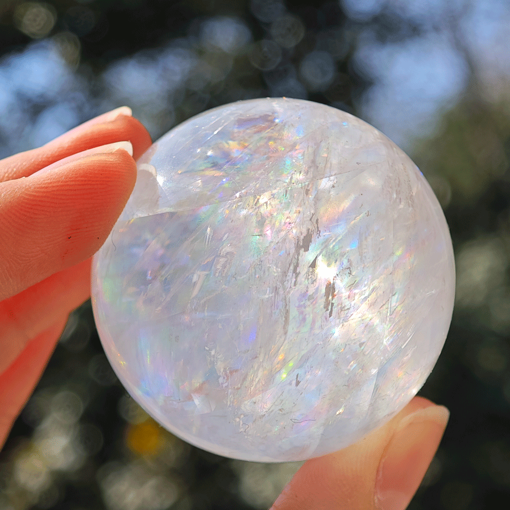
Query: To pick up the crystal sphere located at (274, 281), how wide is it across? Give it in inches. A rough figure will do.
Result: 2 in.
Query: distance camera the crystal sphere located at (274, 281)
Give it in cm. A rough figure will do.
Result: 10 cm.
